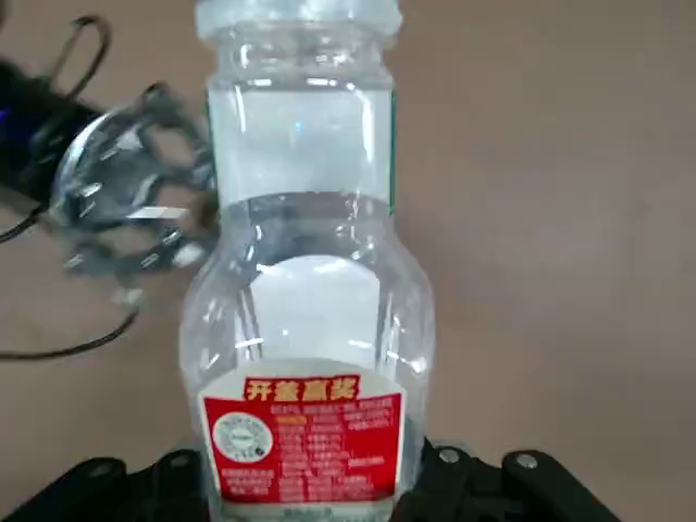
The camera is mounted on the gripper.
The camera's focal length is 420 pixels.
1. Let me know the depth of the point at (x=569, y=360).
56 cm.
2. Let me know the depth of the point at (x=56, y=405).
59 cm.
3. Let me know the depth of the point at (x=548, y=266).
57 cm.
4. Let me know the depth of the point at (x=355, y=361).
11 cm.
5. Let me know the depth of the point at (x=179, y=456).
12 cm.
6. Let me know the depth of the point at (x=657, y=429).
55 cm.
